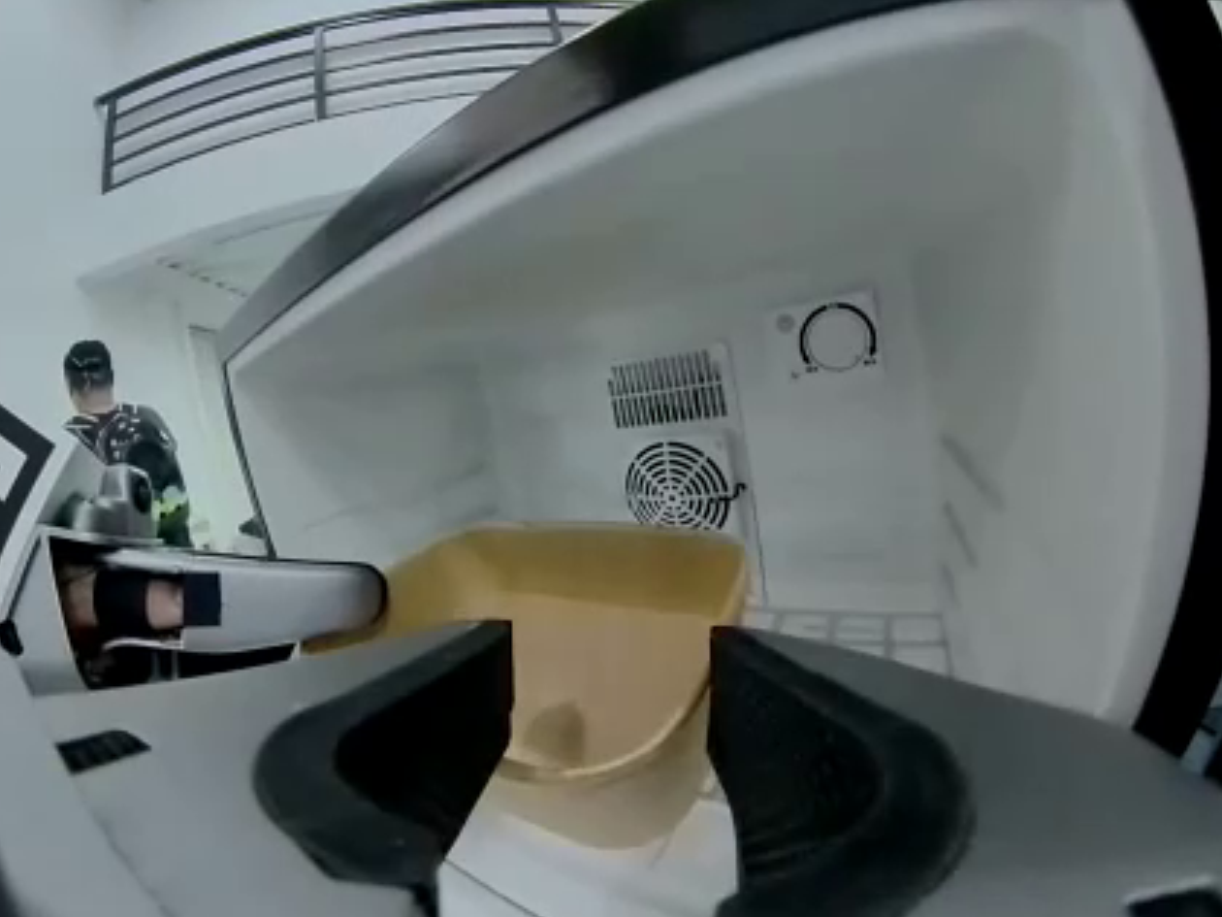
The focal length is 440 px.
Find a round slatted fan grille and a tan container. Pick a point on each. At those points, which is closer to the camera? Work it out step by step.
Round slatted fan grille: pixel (673, 481), depth ≈ 30.5 cm
Tan container: pixel (615, 612), depth ≈ 15.2 cm
Depths: 15.2 < 30.5
Answer: tan container
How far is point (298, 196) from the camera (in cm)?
202.6
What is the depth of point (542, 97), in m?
0.082
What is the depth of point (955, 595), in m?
0.183
